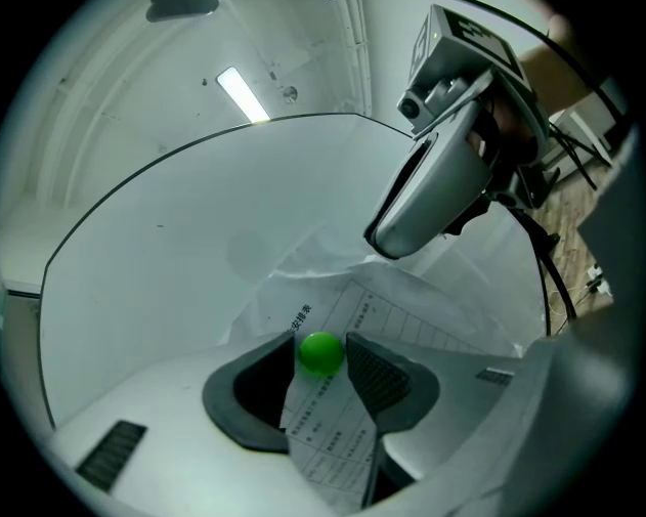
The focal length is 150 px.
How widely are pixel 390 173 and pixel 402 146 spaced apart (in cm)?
22.2

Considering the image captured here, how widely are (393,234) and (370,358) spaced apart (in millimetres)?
65

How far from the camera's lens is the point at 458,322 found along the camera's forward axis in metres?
0.117

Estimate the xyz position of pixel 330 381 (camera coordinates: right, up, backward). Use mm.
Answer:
(6, -96, -102)

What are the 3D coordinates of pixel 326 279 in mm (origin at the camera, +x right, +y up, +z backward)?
(2, -17, -124)

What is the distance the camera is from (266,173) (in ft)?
0.646

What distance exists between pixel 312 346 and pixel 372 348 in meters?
0.049

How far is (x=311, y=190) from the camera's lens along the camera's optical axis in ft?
0.612

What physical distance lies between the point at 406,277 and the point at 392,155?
12.48 inches

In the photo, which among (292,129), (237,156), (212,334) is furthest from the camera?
(292,129)

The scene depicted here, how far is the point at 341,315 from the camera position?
0.377ft

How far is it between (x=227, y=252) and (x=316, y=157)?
0.215 metres

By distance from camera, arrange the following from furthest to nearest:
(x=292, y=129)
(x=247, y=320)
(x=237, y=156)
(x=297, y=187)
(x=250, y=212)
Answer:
(x=292, y=129)
(x=237, y=156)
(x=297, y=187)
(x=250, y=212)
(x=247, y=320)

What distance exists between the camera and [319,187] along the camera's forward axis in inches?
7.54

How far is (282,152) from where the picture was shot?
0.772 ft

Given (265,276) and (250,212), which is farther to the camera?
(250,212)

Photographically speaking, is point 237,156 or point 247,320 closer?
point 247,320

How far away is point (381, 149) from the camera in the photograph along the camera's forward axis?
30.3 centimetres

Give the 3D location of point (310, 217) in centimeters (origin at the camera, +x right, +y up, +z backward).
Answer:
(-1.3, 4.4, -16.3)

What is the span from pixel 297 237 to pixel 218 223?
0.290 feet

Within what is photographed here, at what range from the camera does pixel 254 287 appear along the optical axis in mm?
118

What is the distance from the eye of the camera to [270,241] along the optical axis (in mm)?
142
